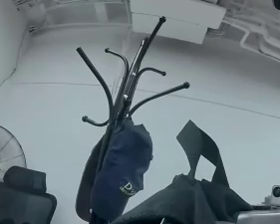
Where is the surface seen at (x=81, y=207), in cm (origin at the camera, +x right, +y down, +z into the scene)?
(-17.8, 24.8, 37.5)

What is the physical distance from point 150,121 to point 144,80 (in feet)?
1.65

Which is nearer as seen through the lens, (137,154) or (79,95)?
(137,154)

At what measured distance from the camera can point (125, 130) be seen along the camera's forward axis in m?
0.40

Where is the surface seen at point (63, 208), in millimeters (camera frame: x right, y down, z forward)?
(-774, 834, 1247)

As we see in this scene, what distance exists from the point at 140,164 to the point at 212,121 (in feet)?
4.12

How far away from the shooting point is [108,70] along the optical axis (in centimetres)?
181.8

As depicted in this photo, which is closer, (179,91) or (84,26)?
(179,91)

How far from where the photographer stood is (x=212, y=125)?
1.38m

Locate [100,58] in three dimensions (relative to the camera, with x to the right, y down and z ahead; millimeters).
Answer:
(-494, -649, 1913)

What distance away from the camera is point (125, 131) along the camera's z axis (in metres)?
0.40

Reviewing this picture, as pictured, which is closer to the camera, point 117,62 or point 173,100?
point 173,100

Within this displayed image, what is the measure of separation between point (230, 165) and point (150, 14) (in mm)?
1803

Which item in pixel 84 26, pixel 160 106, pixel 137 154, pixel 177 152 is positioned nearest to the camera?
pixel 137 154

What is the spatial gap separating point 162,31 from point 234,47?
1054 mm

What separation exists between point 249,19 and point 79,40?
2138mm

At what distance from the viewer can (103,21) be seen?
6.971 ft

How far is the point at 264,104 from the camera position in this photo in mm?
1409

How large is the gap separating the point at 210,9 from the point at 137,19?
31.46 inches

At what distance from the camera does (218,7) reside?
1280 mm

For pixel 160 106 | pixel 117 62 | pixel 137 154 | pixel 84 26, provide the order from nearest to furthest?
pixel 137 154
pixel 160 106
pixel 117 62
pixel 84 26

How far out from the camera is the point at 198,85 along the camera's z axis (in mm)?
1604

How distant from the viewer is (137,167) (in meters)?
0.38
